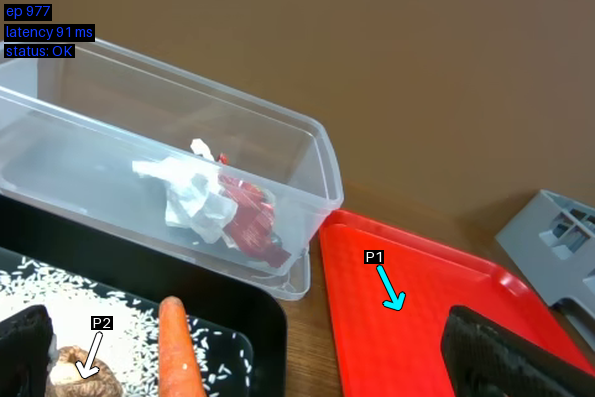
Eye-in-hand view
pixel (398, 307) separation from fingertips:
356 millimeters
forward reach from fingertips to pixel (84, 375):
73 millimeters
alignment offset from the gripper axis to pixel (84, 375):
left by 87 millimeters and down by 110 millimeters
